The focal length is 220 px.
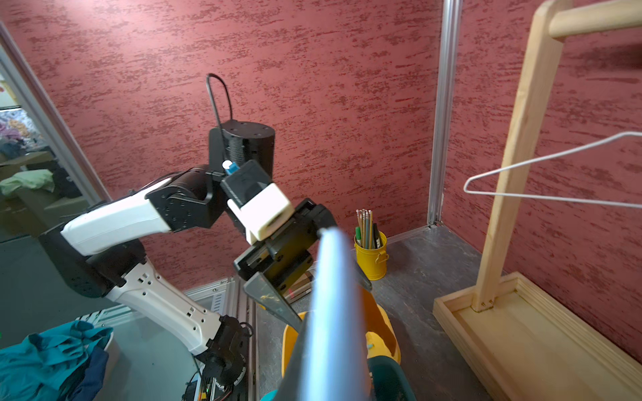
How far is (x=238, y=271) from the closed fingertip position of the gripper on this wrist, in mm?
141

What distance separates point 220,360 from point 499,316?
24.96 inches

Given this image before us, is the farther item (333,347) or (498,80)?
(498,80)

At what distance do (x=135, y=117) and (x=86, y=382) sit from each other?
0.560 metres

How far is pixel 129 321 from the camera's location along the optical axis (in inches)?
27.77

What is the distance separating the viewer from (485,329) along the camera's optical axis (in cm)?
51.8

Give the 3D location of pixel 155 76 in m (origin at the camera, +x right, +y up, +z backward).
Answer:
(-0.375, 0.259, -0.521)

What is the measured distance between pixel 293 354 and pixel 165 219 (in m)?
0.292

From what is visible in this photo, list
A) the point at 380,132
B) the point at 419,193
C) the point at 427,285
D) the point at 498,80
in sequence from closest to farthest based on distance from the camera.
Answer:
the point at 498,80
the point at 427,285
the point at 380,132
the point at 419,193

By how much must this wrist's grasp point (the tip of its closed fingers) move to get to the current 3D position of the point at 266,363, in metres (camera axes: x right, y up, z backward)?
(-0.122, -0.324, -0.445)

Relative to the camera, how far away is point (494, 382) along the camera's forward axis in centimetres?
40.8

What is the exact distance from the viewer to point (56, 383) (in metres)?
0.457

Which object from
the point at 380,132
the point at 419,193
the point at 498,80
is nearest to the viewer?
the point at 498,80

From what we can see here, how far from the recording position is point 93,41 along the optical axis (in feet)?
1.550

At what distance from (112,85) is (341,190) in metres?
0.643

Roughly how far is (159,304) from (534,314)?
803 mm

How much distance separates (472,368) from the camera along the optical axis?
0.457 meters

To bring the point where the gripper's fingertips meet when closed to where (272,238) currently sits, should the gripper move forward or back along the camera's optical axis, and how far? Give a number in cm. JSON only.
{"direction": "forward", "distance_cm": 12.5}

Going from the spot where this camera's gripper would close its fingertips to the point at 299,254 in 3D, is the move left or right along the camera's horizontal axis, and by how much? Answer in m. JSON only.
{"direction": "left", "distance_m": 0.021}

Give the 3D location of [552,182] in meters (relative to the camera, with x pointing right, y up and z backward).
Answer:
(0.513, 0.028, -0.488)

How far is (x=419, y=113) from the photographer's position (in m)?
0.721

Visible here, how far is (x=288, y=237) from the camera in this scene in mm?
223

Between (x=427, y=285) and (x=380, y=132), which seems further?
(x=380, y=132)

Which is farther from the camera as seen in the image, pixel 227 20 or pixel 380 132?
pixel 380 132

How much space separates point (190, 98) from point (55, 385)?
630mm

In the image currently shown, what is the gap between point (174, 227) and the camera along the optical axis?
295 mm

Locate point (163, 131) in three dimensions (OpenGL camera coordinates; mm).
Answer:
(-389, 152, -569)
